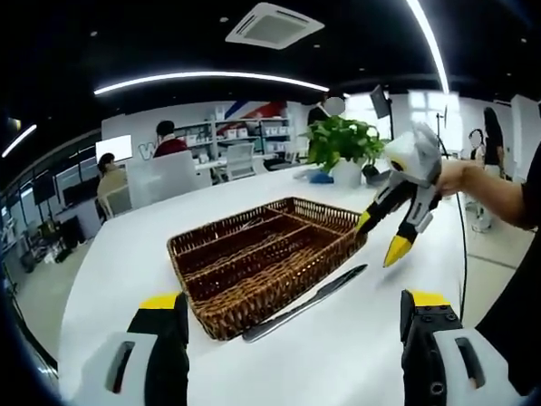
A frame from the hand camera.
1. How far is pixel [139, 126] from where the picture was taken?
The estimated depth of pixel [139, 126] from the camera is 3.6 metres.
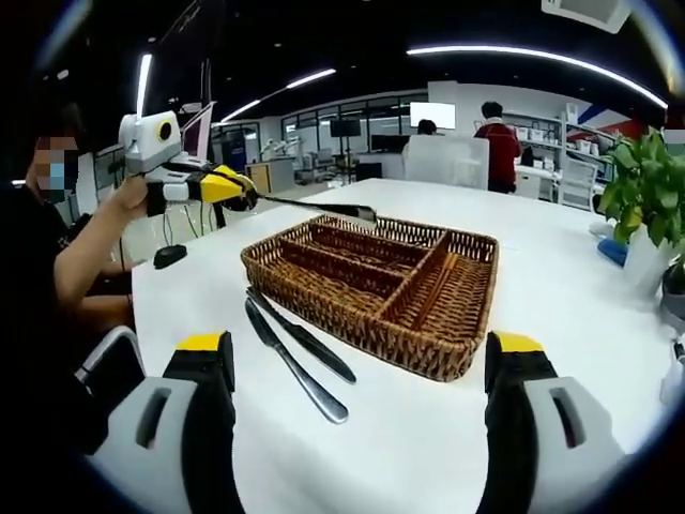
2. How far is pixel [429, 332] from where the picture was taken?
The estimated depth of pixel [429, 332] from the camera is 0.2 metres.
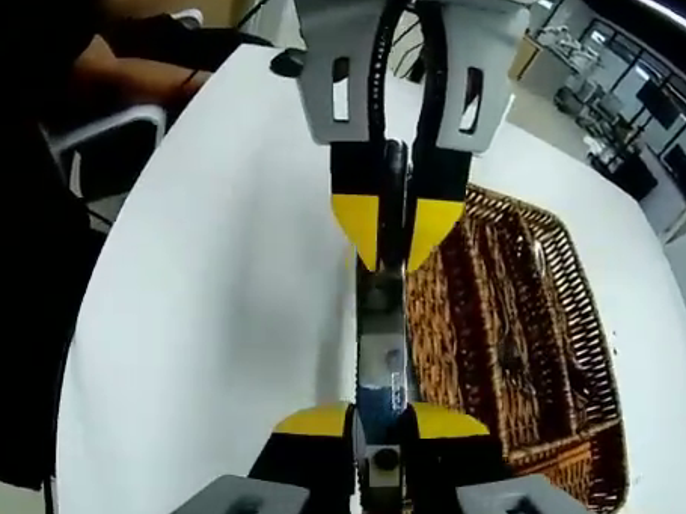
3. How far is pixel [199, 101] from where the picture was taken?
The estimated depth of pixel [199, 101] from the camera is 0.3 metres.
